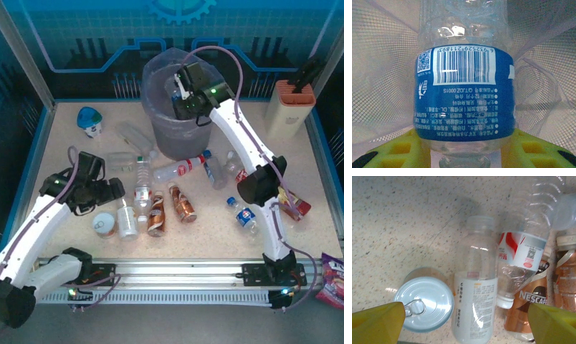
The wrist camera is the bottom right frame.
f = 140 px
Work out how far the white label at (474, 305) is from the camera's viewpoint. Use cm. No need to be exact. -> In camera coordinates, the white label at (474, 305) has a depth of 18 centimeters.
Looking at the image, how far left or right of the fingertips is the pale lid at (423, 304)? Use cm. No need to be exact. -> Compared with the fingertips, the pale lid at (423, 304) sits off to the side by 5 centimeters to the left.
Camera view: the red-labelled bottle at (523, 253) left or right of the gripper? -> To center on the red-labelled bottle at (523, 253), the arm must translate right.
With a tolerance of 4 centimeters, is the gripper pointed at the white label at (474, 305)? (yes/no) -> no
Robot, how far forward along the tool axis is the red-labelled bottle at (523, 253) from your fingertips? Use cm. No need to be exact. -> Along the gripper's pointing direction, the red-labelled bottle at (523, 253) lies ahead of the fingertips by 11 centimeters.
